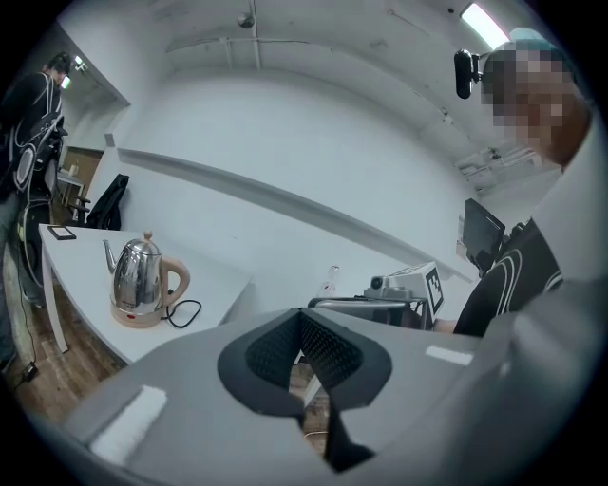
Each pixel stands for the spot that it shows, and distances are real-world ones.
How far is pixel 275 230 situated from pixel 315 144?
2.785 feet

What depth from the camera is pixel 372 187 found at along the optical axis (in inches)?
46.87

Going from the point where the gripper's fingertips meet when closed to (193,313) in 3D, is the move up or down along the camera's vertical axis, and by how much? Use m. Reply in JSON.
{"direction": "down", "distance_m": 0.190}

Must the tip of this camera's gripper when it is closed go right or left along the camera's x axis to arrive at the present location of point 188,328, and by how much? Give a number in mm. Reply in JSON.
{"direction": "left", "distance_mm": 330}

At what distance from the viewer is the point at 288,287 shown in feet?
3.97

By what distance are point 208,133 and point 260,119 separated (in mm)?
524

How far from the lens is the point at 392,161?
1.24 m

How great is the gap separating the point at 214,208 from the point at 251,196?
364mm

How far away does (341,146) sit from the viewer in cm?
117.1

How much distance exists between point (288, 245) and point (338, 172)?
2.536ft

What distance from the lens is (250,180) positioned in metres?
1.11

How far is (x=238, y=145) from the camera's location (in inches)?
41.94

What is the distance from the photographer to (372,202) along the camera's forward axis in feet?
3.88

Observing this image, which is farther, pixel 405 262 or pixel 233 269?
pixel 405 262

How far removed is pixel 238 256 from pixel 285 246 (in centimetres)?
41.7

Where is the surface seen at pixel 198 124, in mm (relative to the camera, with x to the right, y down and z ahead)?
(-1072, -1180, 1023)

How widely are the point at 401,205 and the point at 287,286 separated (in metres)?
1.33

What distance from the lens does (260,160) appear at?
1081 mm

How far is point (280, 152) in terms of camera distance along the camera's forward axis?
1104 mm

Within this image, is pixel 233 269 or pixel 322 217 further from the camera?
pixel 322 217

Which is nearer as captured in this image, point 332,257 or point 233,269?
point 233,269

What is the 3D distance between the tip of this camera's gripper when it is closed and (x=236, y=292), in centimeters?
69.4

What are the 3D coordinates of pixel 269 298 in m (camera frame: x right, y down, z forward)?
(-0.297, 0.517, 1.189)

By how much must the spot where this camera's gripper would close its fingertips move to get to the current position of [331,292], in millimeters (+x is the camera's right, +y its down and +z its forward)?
(229, 397, 1052)

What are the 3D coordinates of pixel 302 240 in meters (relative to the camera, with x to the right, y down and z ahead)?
(-0.005, 0.006, 1.240)
